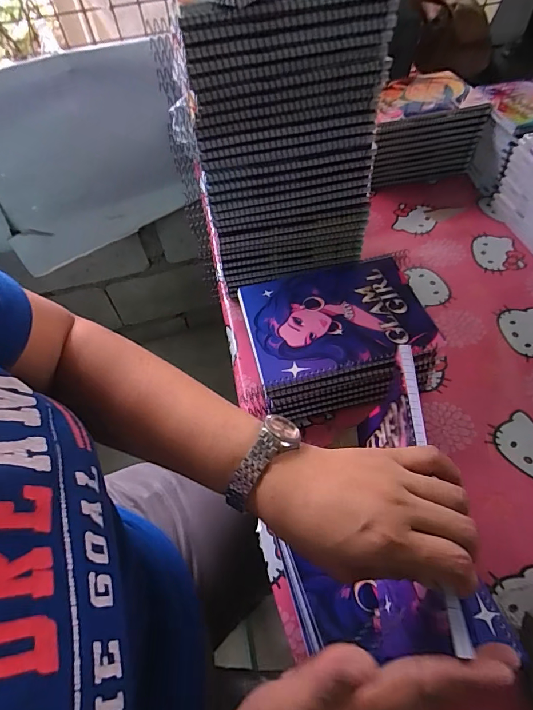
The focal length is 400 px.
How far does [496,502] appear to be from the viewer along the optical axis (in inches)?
15.80

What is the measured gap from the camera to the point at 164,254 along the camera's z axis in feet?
3.910

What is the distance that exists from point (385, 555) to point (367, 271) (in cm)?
35.8

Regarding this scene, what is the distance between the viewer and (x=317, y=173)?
1.514 feet

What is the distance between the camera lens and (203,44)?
349 millimetres

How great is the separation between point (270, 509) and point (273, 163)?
370 mm

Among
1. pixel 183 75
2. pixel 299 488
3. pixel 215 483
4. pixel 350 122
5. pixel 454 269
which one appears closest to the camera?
pixel 299 488

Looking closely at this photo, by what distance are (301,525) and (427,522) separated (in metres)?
0.070

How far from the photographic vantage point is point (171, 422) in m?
0.276

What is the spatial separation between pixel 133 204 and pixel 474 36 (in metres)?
0.851

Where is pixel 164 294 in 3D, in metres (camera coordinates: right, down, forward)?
(-0.331, -0.198, 1.284)

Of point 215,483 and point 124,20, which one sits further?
point 124,20

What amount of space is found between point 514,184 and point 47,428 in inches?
28.26

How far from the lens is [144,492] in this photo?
0.454 metres

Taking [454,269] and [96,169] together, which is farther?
[96,169]

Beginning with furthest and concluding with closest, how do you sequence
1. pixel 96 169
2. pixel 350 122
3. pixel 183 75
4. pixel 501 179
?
pixel 96 169 > pixel 501 179 > pixel 350 122 > pixel 183 75

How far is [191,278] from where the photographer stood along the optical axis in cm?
125.8

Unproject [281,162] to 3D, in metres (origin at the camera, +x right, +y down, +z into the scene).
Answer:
(0.017, -0.216, 0.445)

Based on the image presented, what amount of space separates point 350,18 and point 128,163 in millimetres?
746

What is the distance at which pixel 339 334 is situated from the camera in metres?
0.441

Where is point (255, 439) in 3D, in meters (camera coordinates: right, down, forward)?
(-0.007, 0.055, 0.260)

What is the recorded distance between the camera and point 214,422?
0.271 metres

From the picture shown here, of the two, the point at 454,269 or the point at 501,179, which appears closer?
the point at 454,269
